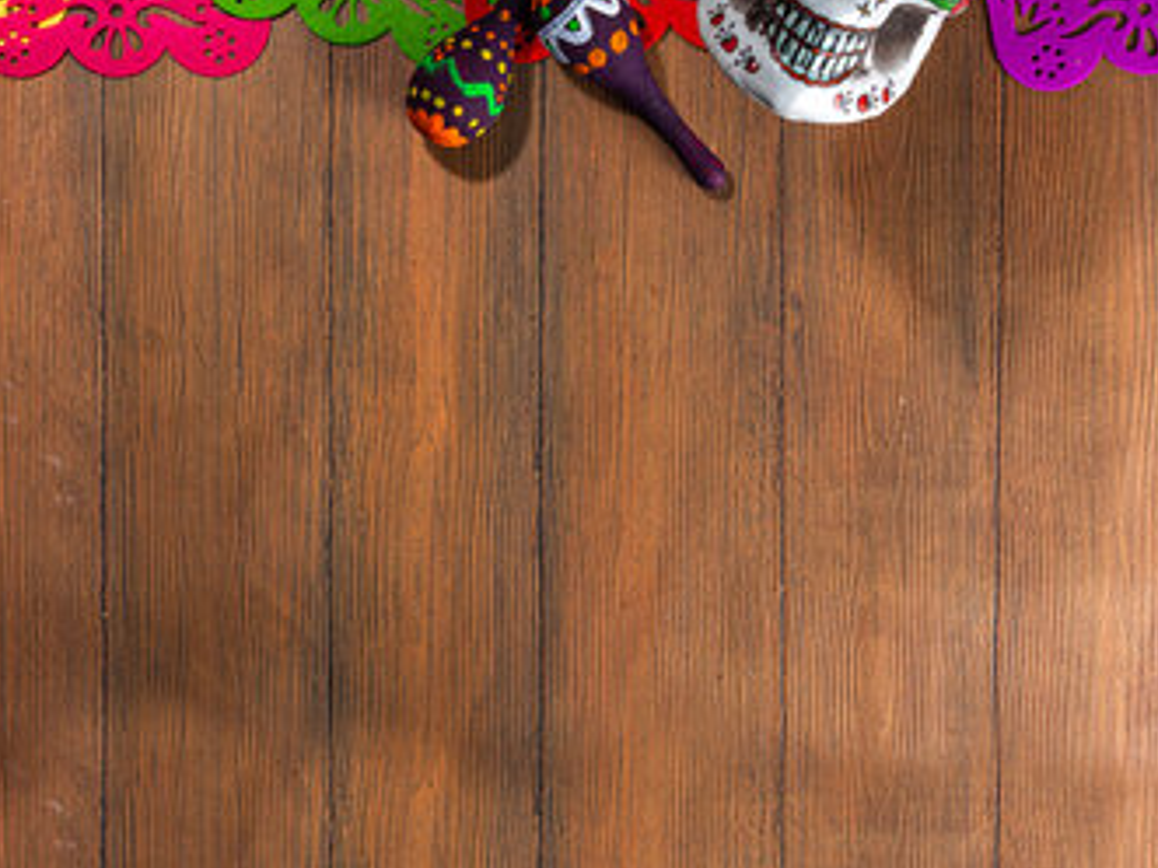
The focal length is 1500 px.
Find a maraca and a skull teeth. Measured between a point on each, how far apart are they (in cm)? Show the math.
Maraca: at (484, 50), depth ~ 61.2 cm
Skull teeth: at (809, 40), depth ~ 58.2 cm
Gap in the image plane ~ 12.8 cm
Depth gap = 61.2 - 58.2 = 3.0 cm
Distance = sqrt(gap in the image plane**2 + depth gap**2) = sqrt(12.8**2 + 3.0**2) = 13.1 cm
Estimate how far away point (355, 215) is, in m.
0.66
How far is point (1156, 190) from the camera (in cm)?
65.4
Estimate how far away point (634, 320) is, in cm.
65.7
